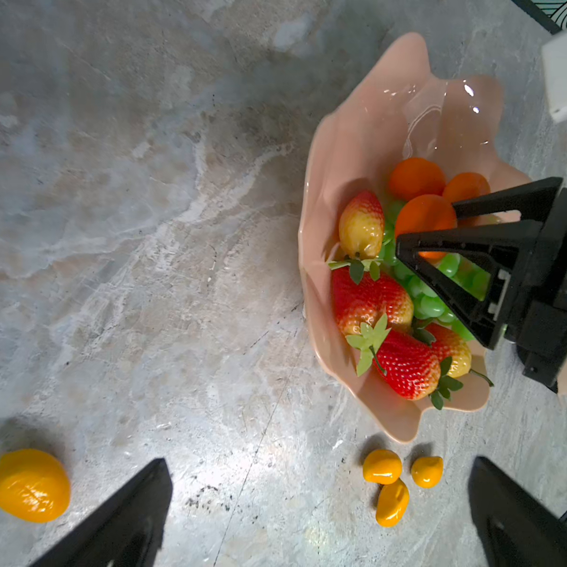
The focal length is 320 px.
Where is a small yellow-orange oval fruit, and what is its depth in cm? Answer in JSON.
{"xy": [382, 467], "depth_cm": 27.5}
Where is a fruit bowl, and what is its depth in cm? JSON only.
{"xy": [408, 113], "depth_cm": 23.3}
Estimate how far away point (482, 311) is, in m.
0.182
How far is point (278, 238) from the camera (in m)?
0.225
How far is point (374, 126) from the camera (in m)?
0.223
